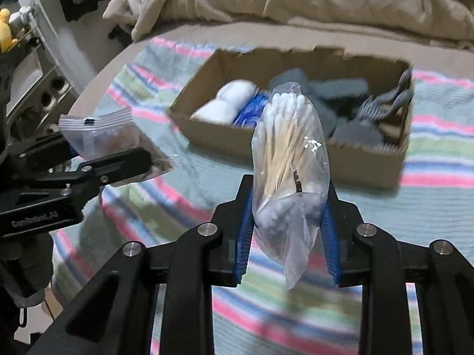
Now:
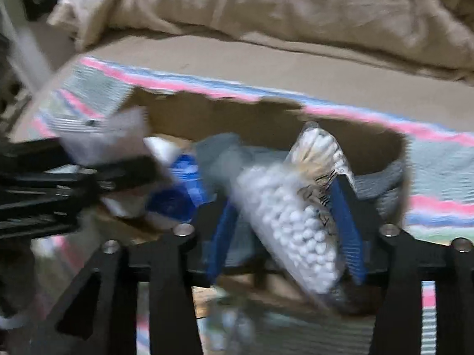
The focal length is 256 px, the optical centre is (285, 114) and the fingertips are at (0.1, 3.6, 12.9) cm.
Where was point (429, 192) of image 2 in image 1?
[436, 116]
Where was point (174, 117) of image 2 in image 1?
[249, 67]
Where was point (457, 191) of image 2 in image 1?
[459, 116]
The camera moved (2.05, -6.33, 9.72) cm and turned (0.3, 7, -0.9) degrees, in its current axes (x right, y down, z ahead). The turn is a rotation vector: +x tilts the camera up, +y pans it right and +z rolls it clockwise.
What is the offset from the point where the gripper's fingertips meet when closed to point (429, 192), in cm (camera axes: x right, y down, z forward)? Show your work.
Match in image 1: (436, 116)
Lens distortion: too large to triangulate
Depth by eye ≈ 19.3 cm
Right of the camera ≈ 12.7 cm
Down from the camera ≈ 6.9 cm
From the fingertips = (right, down, depth) − fingertips = (12.7, 6.9, 19.3) − (0.1, 3.6, 12.9) = (12.6, 3.3, 6.4) cm
Would closing now pinch that exact spot? no
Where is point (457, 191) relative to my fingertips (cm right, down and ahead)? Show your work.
Match in image 1: (459, 116)
Lens distortion: too large to triangulate
Depth by eye ≈ 19.3 cm
Right of the camera ≈ 16.1 cm
Down from the camera ≈ 7.2 cm
From the fingertips = (right, down, depth) − fingertips = (16.1, 7.2, 19.3) − (0.1, 3.6, 12.9) = (16.0, 3.6, 6.4) cm
Would closing now pinch that exact spot? no
